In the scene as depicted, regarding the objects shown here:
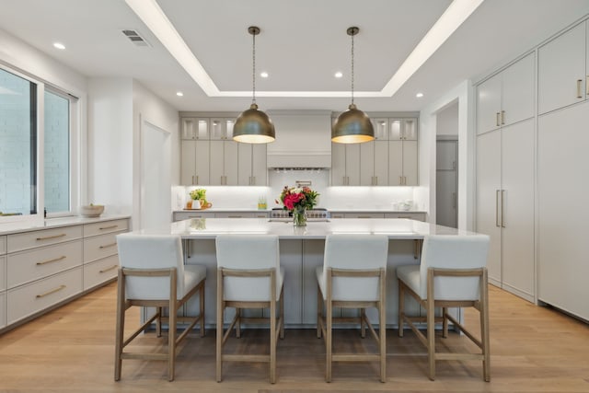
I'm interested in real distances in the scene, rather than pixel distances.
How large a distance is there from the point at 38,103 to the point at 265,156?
3.33 m

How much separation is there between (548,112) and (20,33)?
17.3 feet

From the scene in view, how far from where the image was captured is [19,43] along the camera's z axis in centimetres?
302

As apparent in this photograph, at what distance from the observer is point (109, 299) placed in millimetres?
3236

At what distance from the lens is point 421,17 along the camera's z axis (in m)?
2.68

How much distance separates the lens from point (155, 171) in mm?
5258

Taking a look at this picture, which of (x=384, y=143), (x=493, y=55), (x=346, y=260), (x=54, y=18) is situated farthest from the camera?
(x=384, y=143)

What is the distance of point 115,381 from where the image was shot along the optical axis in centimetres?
183

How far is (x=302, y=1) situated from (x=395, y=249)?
7.35 ft

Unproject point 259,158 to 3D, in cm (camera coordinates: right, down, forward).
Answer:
(-69, -73, 567)

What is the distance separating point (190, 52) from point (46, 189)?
7.75 ft

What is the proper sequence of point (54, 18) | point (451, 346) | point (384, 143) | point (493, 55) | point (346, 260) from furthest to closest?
1. point (384, 143)
2. point (493, 55)
3. point (54, 18)
4. point (451, 346)
5. point (346, 260)

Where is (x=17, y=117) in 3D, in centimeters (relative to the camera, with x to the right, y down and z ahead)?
(-296, -85, 313)

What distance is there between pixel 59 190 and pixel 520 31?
5441mm

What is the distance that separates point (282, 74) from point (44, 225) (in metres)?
3.17

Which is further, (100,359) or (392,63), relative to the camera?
(392,63)

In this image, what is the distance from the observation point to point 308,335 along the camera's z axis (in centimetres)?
239

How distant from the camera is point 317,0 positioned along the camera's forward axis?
2.45m

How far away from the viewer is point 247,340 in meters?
2.33

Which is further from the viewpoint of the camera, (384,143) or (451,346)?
(384,143)

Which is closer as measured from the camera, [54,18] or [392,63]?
[54,18]

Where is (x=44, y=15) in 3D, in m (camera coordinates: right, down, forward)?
(-2.24, -1.62, 2.62)

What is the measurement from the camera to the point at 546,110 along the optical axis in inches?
115
